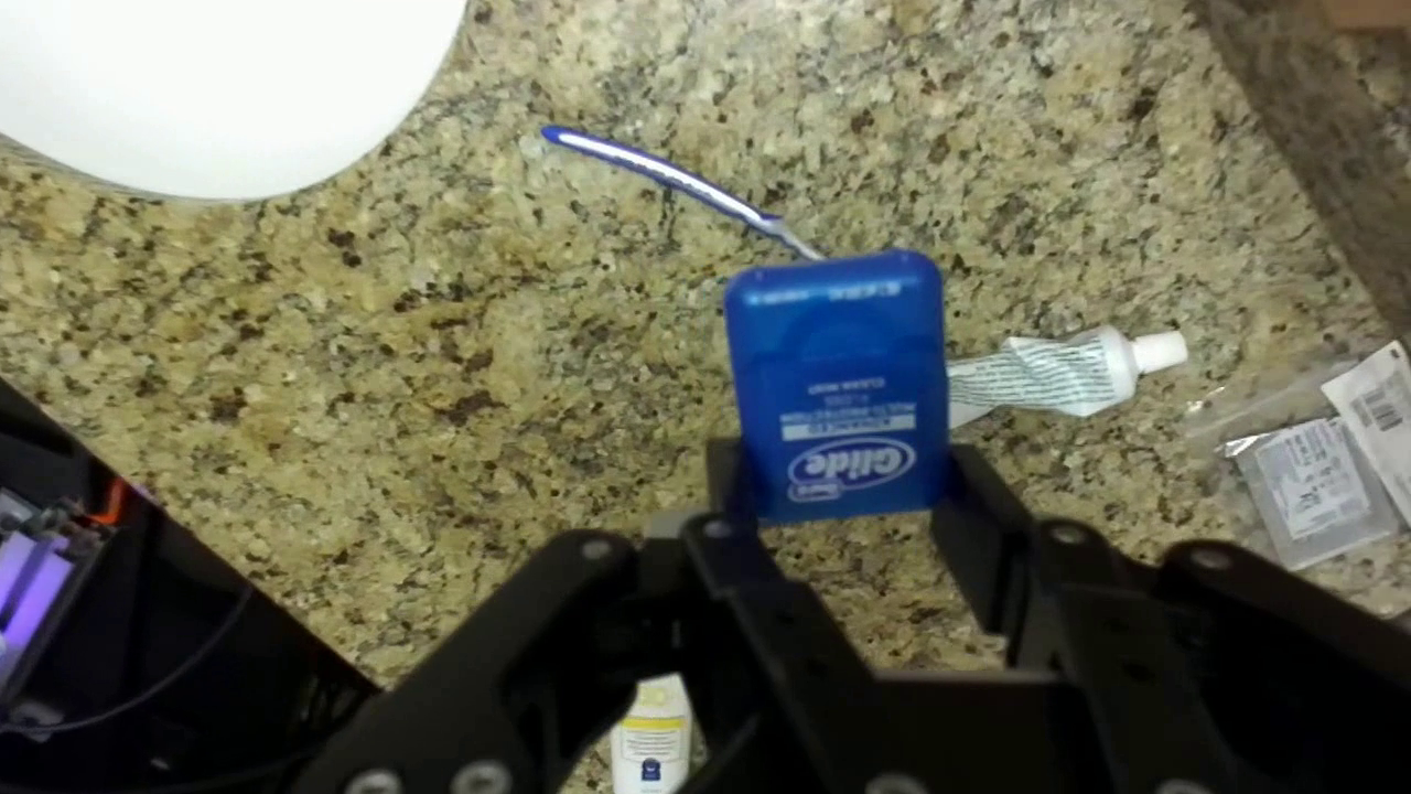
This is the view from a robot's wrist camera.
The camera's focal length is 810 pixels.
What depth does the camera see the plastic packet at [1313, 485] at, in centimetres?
41.3 centimetres
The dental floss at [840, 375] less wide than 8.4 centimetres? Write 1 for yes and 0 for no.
1
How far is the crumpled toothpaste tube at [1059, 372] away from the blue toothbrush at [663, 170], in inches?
7.9 inches
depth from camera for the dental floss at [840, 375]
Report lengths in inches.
6.1 inches
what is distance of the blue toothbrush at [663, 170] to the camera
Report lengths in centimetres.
36.3 centimetres
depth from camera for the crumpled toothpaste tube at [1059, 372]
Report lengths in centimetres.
36.3 centimetres
